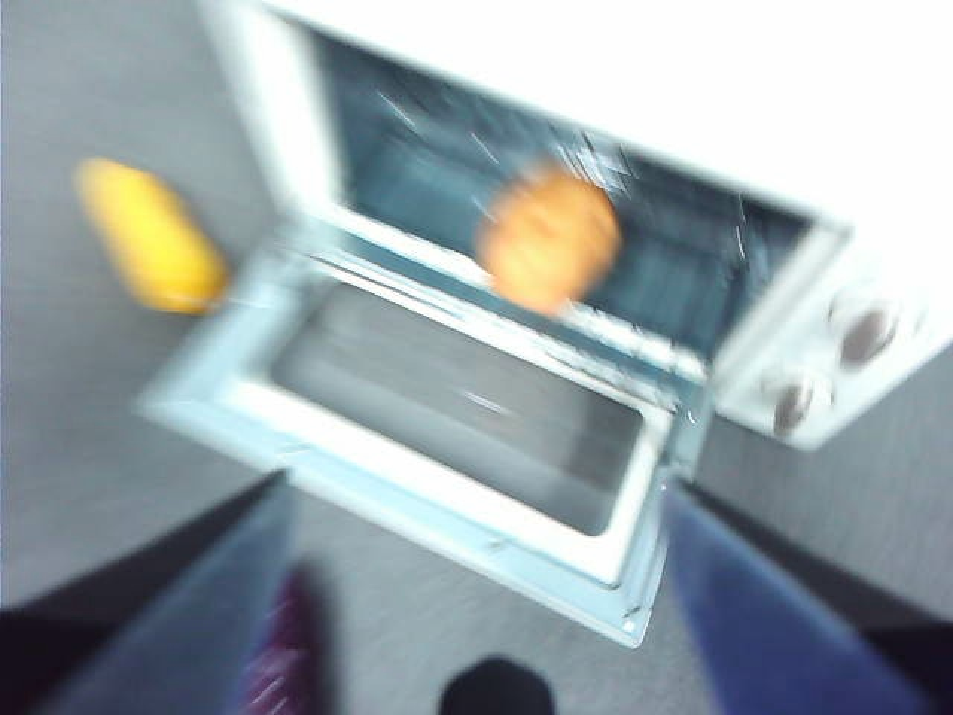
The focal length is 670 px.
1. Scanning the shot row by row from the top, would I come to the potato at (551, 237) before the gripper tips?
Yes.
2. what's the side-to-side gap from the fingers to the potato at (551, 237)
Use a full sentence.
The TCP must translate sideways to align with the potato at (551, 237), by 32 millimeters to the right.
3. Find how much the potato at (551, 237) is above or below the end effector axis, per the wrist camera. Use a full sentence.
For the arm to point straight at the potato at (551, 237), its up/down shift in the gripper's own frame is 6 millimeters up.
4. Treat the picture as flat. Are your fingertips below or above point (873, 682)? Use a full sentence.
The fingertips appear above point (873, 682) in the picture.
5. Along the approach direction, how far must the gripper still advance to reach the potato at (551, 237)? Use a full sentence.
Moving straight along its axis, the tool tip reaches the level of the potato at (551, 237) after 220 millimeters.
